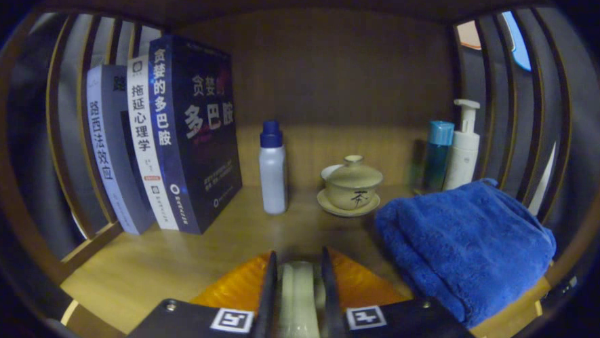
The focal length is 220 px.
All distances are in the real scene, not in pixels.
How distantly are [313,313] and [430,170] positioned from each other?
29.3cm

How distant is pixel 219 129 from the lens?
298 millimetres

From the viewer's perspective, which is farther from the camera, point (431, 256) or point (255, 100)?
point (255, 100)

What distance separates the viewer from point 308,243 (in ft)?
0.771

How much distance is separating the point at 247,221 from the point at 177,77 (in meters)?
0.219

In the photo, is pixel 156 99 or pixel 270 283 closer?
pixel 270 283

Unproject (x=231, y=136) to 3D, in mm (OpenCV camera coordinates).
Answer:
(-111, -60, 346)

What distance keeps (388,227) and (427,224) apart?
0.043 metres

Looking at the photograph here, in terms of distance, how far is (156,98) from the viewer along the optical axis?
186 mm

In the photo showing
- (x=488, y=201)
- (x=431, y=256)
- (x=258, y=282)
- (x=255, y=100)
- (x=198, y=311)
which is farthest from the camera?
(x=255, y=100)

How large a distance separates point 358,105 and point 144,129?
1.018 feet

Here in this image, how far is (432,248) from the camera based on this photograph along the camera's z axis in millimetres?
139

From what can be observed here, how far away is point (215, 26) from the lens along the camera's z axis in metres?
0.293

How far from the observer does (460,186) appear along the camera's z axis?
22.7cm

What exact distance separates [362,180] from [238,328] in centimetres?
23.3

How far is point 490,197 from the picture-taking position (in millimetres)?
182

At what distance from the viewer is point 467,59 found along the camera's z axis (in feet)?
0.827

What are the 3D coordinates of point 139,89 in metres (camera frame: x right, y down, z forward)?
(-0.177, -0.101, 0.182)

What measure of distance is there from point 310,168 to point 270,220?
0.453ft

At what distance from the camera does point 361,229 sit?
0.838ft

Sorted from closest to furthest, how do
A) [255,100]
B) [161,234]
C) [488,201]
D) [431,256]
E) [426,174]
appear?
[431,256], [488,201], [161,234], [426,174], [255,100]

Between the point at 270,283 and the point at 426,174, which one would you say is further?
the point at 426,174

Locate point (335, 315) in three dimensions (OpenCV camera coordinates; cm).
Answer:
(1.3, 6.4, 6.7)
